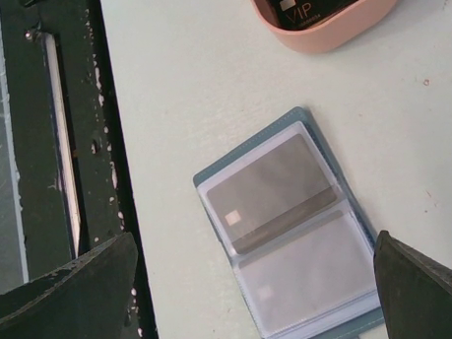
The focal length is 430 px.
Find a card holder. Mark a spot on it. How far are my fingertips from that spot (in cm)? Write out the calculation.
Where the fingertips would meet: pixel (253, 245), depth ≈ 14.9 cm
Card holder: pixel (279, 201), depth ≈ 30.2 cm
Forward = object depth - fingertip depth = 30.2 - 14.9 = 15.3 cm
Right of the fingertips ≈ 1.7 cm
Down from the fingertips ≈ -1.4 cm
Straight-line distance = √(forward² + right² + down²) = √(15.3² + 1.7² + (-1.4)²) = 15.5 cm
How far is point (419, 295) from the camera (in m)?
0.108
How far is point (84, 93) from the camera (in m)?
0.401
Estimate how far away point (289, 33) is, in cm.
28.3
